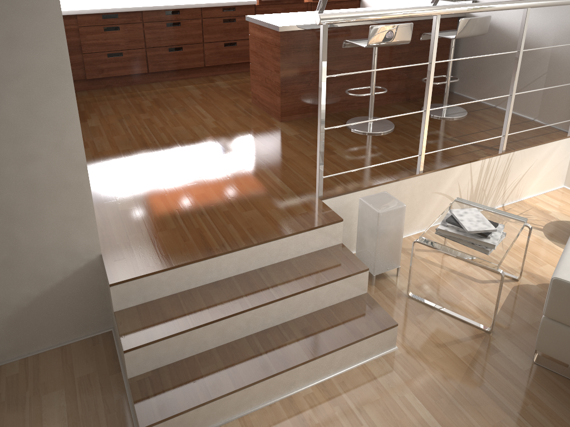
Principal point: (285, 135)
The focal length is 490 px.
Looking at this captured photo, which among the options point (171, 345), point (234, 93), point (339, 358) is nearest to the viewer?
point (171, 345)

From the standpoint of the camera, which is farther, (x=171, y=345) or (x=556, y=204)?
(x=556, y=204)

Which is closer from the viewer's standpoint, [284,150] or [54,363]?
[54,363]

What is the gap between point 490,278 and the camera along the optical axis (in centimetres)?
286

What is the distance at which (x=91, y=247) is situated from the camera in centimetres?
229

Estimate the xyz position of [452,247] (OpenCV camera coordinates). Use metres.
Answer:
(0.85, 0.56, 2.47)

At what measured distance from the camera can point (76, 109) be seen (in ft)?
6.74

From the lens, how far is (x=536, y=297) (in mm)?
2708

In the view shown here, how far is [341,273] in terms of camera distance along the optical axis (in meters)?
2.43

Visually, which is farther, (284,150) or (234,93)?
(234,93)

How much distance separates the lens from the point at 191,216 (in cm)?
264

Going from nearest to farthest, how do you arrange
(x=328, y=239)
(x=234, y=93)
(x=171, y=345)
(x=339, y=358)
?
1. (x=171, y=345)
2. (x=339, y=358)
3. (x=328, y=239)
4. (x=234, y=93)

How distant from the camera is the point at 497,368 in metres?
2.25

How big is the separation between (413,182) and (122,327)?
1.92 metres

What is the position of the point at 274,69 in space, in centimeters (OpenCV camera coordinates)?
(-9, -54, 399)

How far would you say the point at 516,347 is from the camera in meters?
2.37

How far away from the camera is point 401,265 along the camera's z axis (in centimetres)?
298

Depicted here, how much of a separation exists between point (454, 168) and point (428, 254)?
613 millimetres

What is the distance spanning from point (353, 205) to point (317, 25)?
1.60m

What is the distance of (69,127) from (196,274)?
889 millimetres

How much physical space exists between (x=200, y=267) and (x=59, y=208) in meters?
0.68

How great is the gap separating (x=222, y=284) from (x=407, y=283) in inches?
44.1

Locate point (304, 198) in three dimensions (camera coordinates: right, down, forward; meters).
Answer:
(0.11, 0.37, 2.83)
